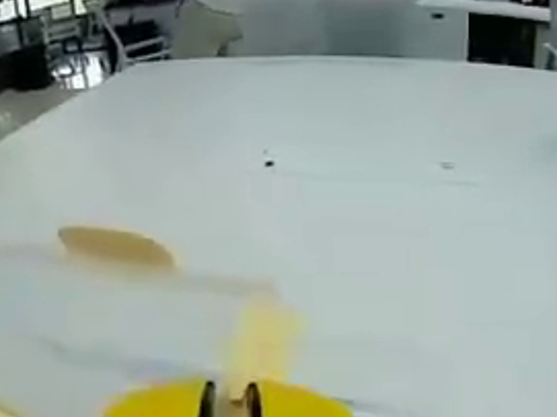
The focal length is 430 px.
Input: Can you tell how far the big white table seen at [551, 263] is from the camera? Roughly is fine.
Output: 32 centimeters
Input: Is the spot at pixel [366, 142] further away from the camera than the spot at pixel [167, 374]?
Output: yes
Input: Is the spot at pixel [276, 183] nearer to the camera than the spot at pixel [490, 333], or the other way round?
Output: the spot at pixel [490, 333]
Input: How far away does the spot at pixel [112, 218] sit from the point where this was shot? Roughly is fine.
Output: 42 centimeters
